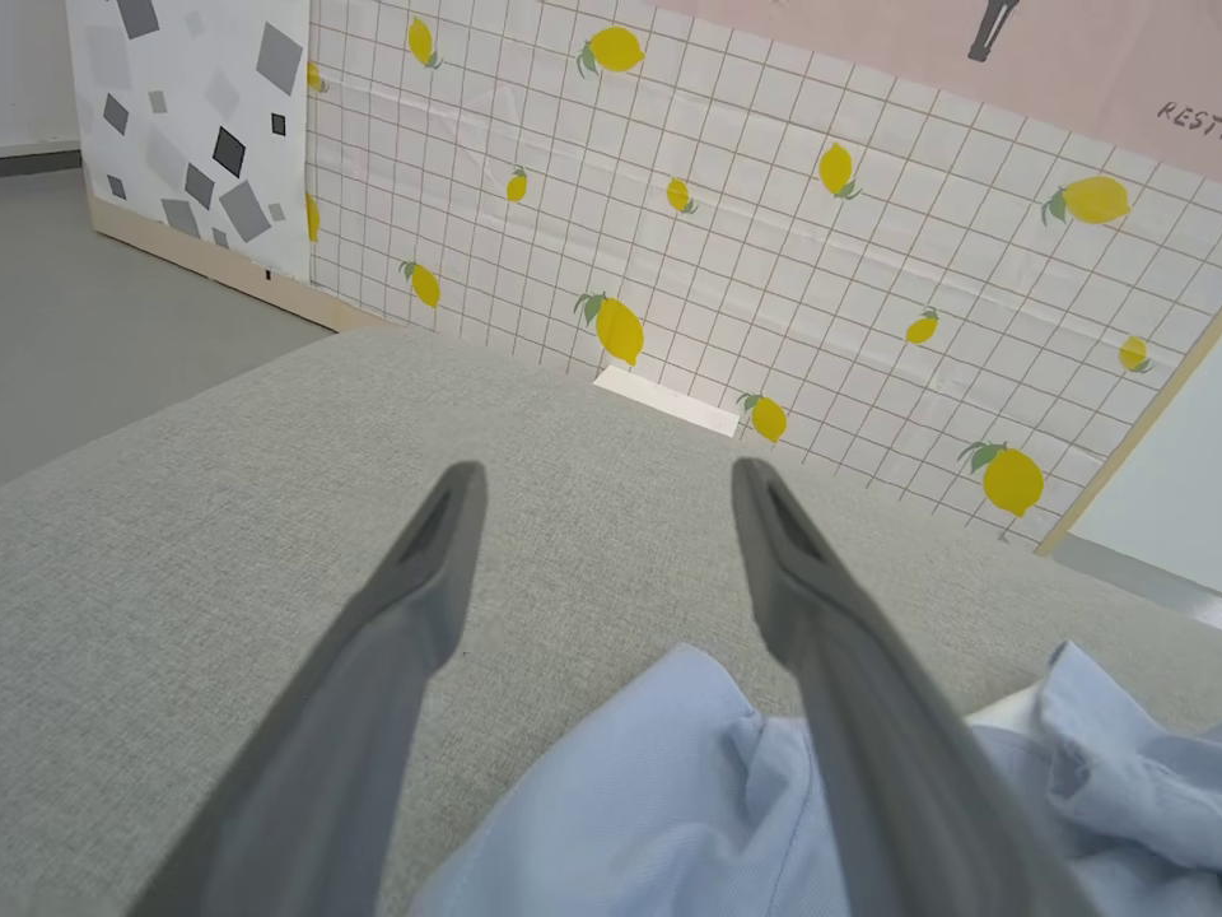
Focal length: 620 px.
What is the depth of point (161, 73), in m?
1.014
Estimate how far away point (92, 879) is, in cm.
15.2
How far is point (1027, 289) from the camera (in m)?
0.735
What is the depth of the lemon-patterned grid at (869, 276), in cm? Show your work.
Physical span ≈ 119.6 cm
Edge pixels: (329, 89), (1166, 380)
Span in the image = sqrt((1166 - 329)^2 + (380 - 89)^2) = 886 px
Distance = focal length * physical span / span in the image = 620 * 119.6 / 886 = 83.7 cm
